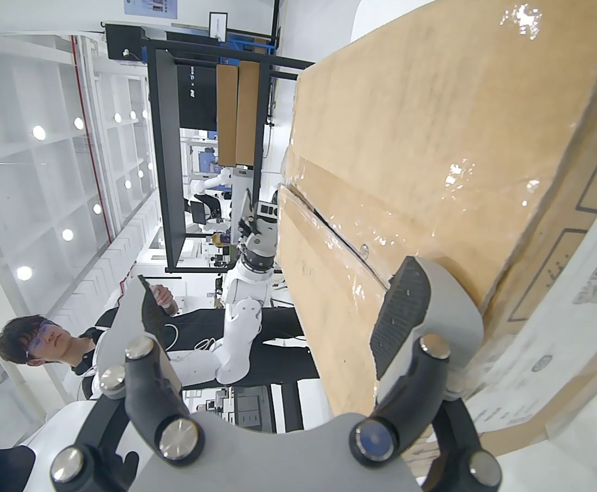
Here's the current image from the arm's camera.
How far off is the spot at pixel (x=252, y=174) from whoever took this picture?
about 96.4 centimeters
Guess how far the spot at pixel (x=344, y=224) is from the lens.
about 18.1 centimeters
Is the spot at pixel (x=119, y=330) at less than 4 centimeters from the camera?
no
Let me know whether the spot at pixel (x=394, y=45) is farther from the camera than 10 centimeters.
yes
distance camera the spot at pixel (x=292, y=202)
about 32.1 centimeters
